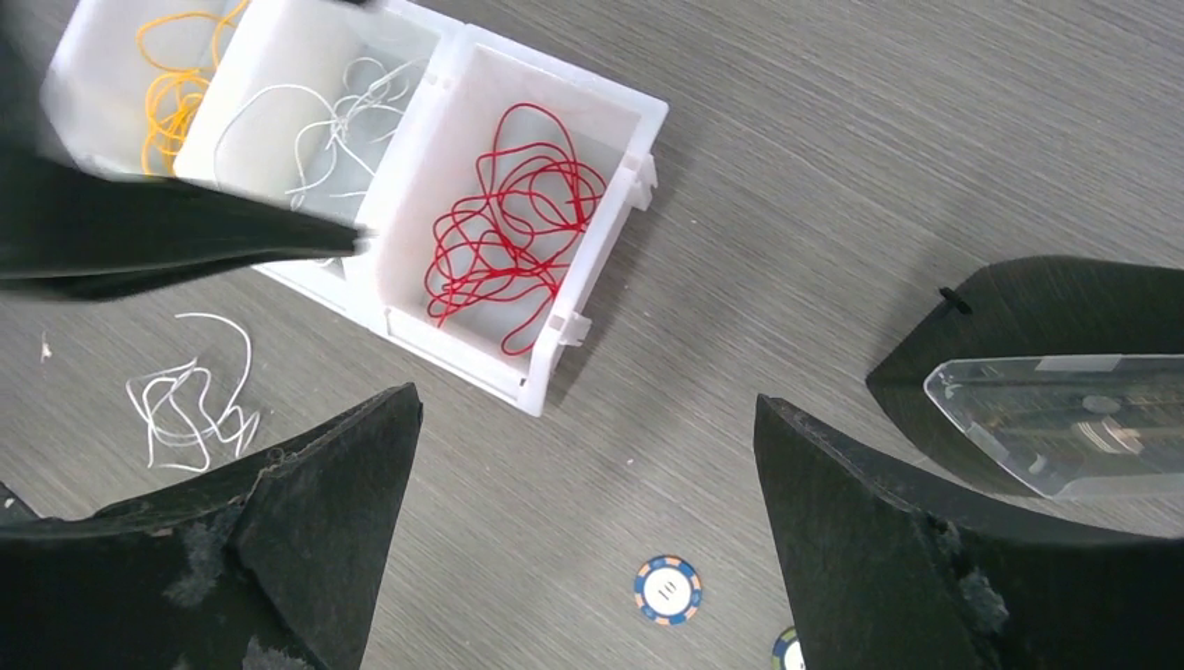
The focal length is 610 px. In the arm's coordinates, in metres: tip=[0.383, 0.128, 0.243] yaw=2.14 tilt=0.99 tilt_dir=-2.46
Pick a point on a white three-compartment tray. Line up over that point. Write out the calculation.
White three-compartment tray: at (298, 38)
Spot straight below the gripper: (649, 402)
Gap right in the picture: about -0.218 m
Gap up in the picture: about 0.226 m
Picture right, in the arm's axes = (cos(yaw), sin(yaw)) = (cos(2.14), sin(2.14)) = (-0.539, 0.842)
Picture up, in the arm's axes = (-sin(yaw), cos(yaw)) = (-0.842, -0.539)
Move = gap right * picture right + gap up * picture up = -0.218 * (-0.539, 0.842) + 0.226 * (-0.842, -0.539) = (-0.073, -0.305) m
New position = tip + move = (0.383, 0.128) + (-0.073, -0.305) = (0.310, -0.177) m
Distance to move = sqrt((-0.073)^2 + (-0.305)^2) = 0.314 m
Lined up already (within 0.02 m)? 0.314 >= 0.02, so no
